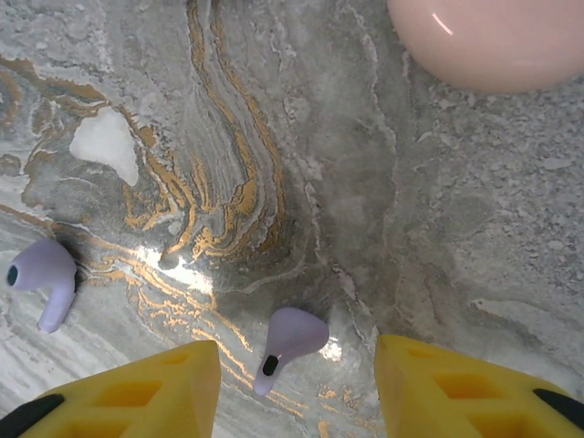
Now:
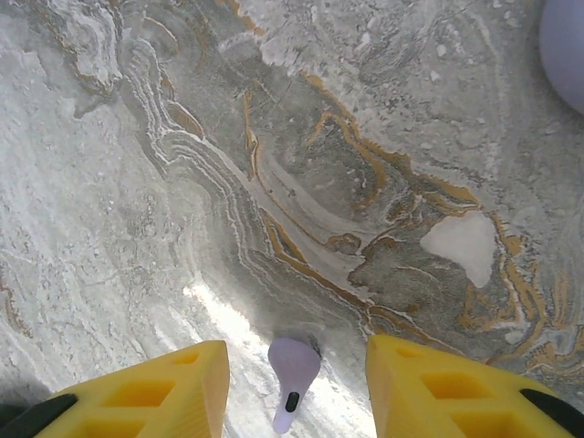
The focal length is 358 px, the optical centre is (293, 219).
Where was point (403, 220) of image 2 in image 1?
[48, 130]
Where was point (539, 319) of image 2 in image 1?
[190, 206]
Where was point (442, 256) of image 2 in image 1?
[92, 161]
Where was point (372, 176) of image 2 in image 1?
[5, 89]
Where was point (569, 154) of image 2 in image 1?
[167, 29]
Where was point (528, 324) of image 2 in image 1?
[183, 213]
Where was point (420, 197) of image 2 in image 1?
[54, 103]
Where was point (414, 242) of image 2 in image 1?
[65, 151]
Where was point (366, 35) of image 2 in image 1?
out of view
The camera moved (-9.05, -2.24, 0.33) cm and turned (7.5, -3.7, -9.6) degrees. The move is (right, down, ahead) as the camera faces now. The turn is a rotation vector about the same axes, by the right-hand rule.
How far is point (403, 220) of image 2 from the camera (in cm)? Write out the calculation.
Match in image 1: (48, 130)
Lens distortion: small
With the camera's turn undone = (48, 130) rotated by (-7.5, 3.7, 9.6) degrees = (100, 146)
Disparity in x = 100 - 403 = -303 px
Pixels from centre = 100 - 293 = -193 px
Depth = (focal length * move right - pixels from centre * move ahead) / disparity = (358 * (-9.05) - (-193) * 0.33) / (-303) = (-3239.9 - (-63.69)) / (-303) = -3176.21 / (-303) = 10.5 cm
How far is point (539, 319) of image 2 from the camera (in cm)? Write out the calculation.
Match in image 1: (190, 206)
Lens distortion: small
With the camera's turn undone = (190, 206) rotated by (-7.5, 3.7, 9.6) degrees = (214, 238)
Disparity in x = 214 - 539 = -325 px
Pixels from centre = 214 - 293 = -79 px
Depth = (focal length * move right - pixels from centre * move ahead) / disparity = (358 * (-9.05) - (-79) * 0.33) / (-325) = (-3239.9 - (-26.07)) / (-325) = -3213.83 / (-325) = 9.9 cm
